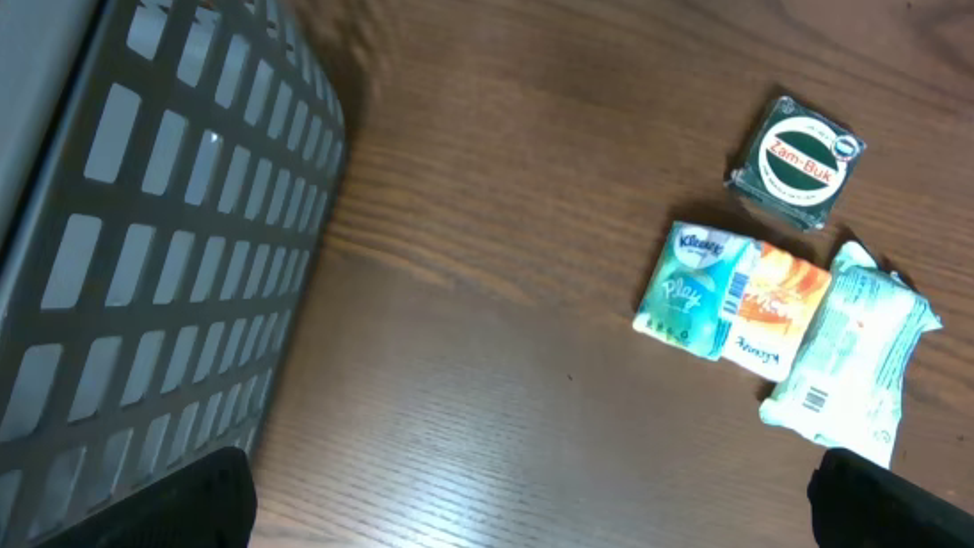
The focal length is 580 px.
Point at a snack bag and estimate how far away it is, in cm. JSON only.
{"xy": [836, 401], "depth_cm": 34.7}
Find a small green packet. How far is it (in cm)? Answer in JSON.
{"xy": [804, 152], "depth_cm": 35.8}
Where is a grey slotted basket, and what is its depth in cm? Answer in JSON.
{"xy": [125, 331], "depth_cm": 19.0}
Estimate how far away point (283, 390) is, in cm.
38.3
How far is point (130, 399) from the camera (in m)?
0.203
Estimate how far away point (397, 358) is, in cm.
38.3
